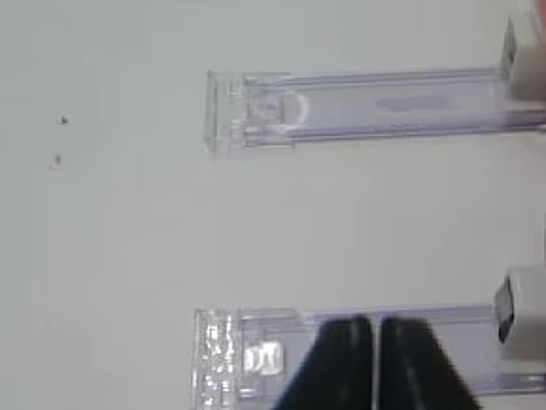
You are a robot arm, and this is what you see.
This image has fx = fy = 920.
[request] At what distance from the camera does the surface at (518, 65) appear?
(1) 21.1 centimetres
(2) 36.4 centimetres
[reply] 2
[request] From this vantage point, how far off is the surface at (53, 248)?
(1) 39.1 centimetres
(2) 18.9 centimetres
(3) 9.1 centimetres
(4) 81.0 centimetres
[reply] 1
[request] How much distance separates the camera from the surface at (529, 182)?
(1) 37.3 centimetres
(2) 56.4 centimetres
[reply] 1
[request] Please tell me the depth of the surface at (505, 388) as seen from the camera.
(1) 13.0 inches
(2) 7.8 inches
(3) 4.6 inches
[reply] 1
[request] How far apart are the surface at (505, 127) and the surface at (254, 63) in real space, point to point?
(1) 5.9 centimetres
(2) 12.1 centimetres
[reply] 2
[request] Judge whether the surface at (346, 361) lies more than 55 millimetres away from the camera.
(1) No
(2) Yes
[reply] 2
